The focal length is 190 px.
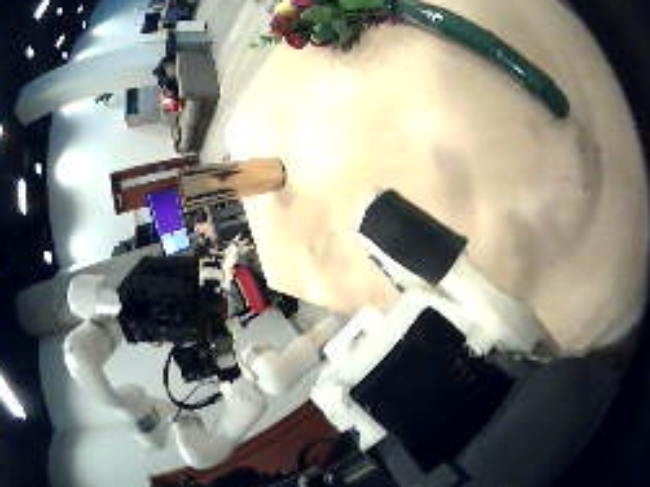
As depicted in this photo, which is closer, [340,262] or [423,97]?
[423,97]

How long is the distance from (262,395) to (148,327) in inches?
14.27

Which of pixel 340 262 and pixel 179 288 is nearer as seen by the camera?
pixel 179 288

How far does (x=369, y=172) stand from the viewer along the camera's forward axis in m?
0.357

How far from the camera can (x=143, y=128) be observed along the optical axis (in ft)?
8.305

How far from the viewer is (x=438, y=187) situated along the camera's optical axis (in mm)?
281

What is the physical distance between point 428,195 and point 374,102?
0.186 meters

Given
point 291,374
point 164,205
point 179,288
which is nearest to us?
point 179,288

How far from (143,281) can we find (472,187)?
47.6cm

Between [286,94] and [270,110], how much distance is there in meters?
0.083

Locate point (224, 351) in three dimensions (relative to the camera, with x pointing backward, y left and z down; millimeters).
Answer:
(-236, 138, 157)

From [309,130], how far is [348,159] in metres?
0.131

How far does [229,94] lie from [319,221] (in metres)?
2.617

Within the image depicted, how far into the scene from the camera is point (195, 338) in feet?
0.670

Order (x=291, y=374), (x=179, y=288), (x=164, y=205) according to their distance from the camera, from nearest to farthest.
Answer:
(x=179, y=288), (x=291, y=374), (x=164, y=205)

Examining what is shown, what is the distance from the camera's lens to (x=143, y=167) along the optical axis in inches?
106.96

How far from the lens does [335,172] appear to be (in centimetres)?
41.2

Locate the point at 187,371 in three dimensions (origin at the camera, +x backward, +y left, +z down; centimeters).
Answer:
(-21.9, 19.7, 20.0)

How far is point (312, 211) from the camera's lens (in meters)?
0.505

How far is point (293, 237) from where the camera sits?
60.0 cm

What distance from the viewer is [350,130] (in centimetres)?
34.9

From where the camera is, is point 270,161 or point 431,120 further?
point 270,161

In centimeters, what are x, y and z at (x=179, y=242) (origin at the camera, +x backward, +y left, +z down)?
(-176.8, 155.5, 0.6)
